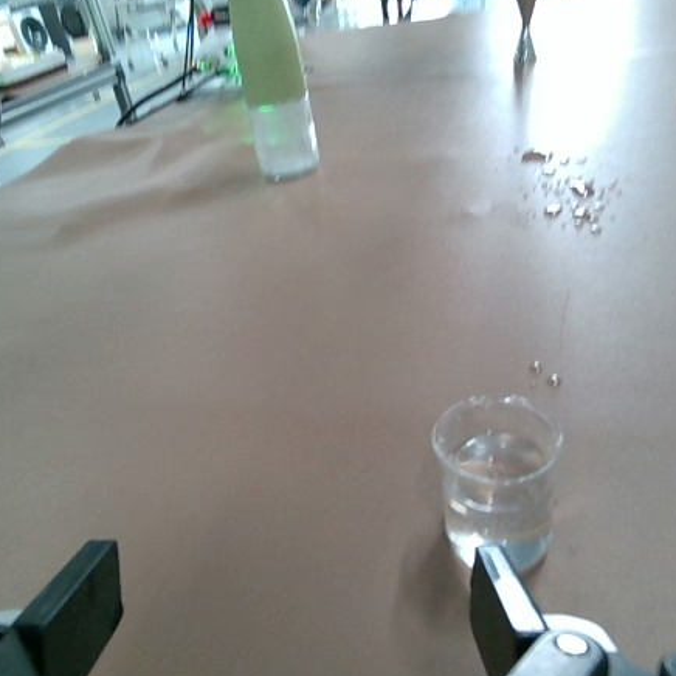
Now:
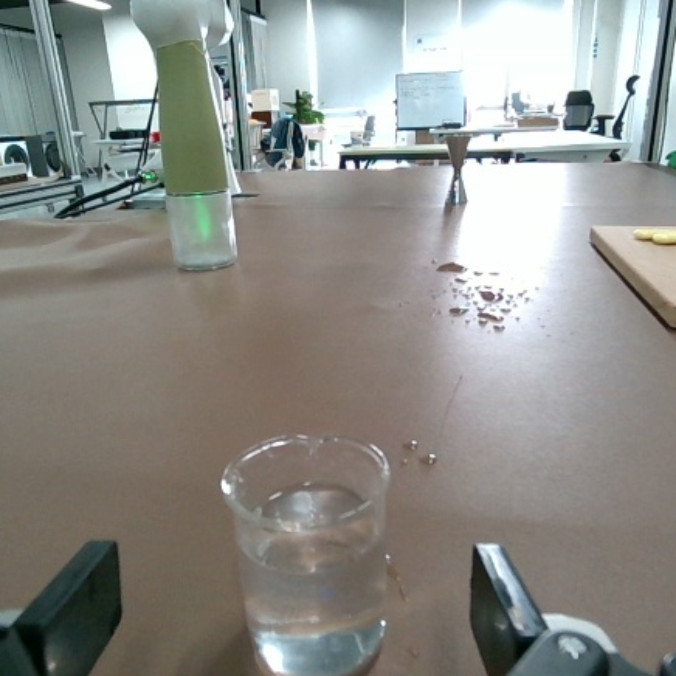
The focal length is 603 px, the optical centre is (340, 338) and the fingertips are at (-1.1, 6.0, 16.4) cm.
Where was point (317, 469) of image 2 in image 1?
[492, 421]
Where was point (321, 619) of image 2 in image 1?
[511, 534]
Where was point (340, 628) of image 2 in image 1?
[523, 539]
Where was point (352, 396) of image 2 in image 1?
[472, 318]
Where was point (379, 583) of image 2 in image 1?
[548, 507]
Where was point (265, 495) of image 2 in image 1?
[458, 446]
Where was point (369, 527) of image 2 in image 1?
[546, 477]
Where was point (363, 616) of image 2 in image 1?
[537, 530]
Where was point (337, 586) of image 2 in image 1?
[523, 512]
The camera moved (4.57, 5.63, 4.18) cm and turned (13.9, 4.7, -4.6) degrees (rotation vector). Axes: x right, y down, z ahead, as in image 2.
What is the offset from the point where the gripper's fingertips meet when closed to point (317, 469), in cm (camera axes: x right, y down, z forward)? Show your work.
Match in image 1: (492, 421)
Lens distortion: small
With the camera's turn undone = (492, 421) rotated by (-13.9, -4.7, 4.6) degrees = (435, 586)
Shift in x = 435 − 317 = 118 px
Pixels from centre = 435 − 340 = 95 px
Depth = (focal length × move right − pixels from centre × move ahead) ÷ shift = (603 × 4.57 − 95 × 4.18) ÷ 118 = (2755.71 − 397.1) ÷ 118 = 2358.61 ÷ 118 = 20.0 cm
Right of the camera = (x − centre x) × depth ÷ focal length = (317 − 340) × 20.0 ÷ 603 = -0.8 cm
Down from the camera = (y − centre y) × depth ÷ focal length = (469 − 338) × 20.0 ÷ 603 = 4.3 cm
Offset = (right, down, depth) − fingertips = (-0.8, 4.3, 20.0) − (-1.1, 6.0, 16.4) = (0.3, -1.7, 3.6) cm
Between the fingers? no
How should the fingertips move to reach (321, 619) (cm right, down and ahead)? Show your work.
Match in image 1: (511, 534)
Lens distortion: small
With the camera's turn undone = (511, 534) rotated by (-13.9, -4.7, 4.6) degrees = (452, 720)
Shift in x = 452 − 321 = 131 px
Pixels from centre = 452 − 340 = 112 px
Depth = (focal length × move right − pixels from centre × move ahead) ÷ shift = (603 × 4.57 − 112 × 4.18) ÷ 131 = (2755.71 − 468.16) ÷ 131 = 2287.55 ÷ 131 = 17.5 cm
Right of the camera = (x − centre x) × depth ÷ focal length = (321 − 340) × 17.5 ÷ 603 = -0.6 cm
Down from the camera = (y − centre y) × depth ÷ focal length = (619 − 338) × 17.5 ÷ 603 = 8.2 cm
Offset = (right, down, depth) − fingertips = (-0.6, 8.2, 17.5) − (-1.1, 6.0, 16.4) = (0.5, 2.2, 1.1) cm
Between the fingers? no
